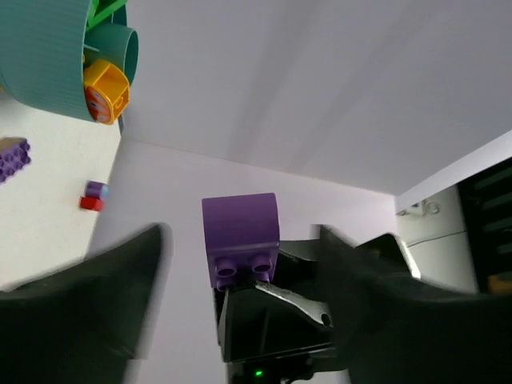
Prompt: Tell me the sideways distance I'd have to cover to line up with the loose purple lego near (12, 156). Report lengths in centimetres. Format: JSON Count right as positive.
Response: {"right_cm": -24.7}

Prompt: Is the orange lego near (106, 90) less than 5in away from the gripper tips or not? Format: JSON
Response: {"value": false}

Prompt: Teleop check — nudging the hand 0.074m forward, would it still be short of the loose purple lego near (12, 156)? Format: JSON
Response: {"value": true}

